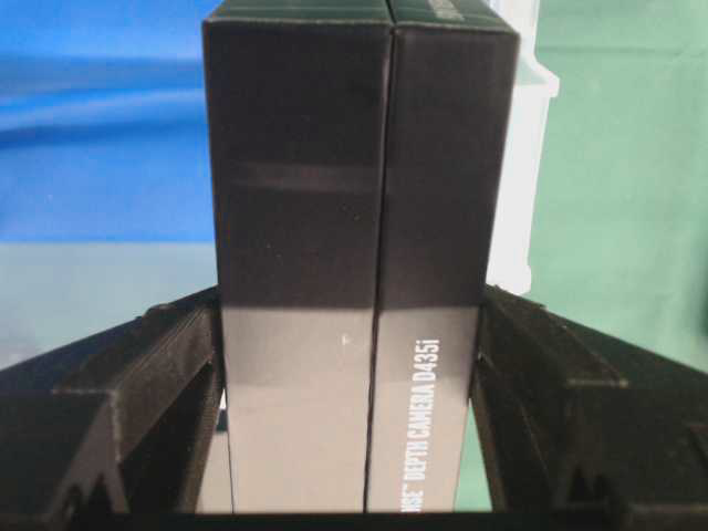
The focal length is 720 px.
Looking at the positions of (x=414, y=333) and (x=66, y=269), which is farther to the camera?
(x=66, y=269)

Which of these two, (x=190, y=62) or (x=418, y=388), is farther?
(x=190, y=62)

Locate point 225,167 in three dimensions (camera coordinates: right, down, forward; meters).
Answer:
(-0.020, -0.017, 0.116)

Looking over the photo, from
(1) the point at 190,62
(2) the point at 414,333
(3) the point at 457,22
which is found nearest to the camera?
(3) the point at 457,22

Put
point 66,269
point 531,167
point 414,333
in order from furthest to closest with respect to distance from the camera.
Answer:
point 66,269 > point 531,167 > point 414,333

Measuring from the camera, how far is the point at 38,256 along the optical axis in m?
0.397

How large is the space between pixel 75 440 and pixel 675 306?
455mm

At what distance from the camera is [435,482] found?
15.5cm

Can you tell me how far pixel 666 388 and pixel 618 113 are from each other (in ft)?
1.198

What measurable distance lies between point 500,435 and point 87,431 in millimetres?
71

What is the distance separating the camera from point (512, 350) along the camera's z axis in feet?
0.375

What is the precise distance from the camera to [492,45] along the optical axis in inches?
4.25

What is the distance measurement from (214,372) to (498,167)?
6.6 cm

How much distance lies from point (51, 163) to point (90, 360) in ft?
0.992

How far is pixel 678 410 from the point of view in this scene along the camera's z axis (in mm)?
82

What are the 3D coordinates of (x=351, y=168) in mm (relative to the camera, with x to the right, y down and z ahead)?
(0, -17, 117)

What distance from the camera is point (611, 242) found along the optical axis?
449mm

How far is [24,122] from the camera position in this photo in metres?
0.361

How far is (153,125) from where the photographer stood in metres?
0.366

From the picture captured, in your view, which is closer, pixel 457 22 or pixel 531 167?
pixel 457 22

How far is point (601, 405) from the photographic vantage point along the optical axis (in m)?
0.085

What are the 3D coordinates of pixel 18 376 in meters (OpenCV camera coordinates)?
(-0.044, 0.013, 0.095)

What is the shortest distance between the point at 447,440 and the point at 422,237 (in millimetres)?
48
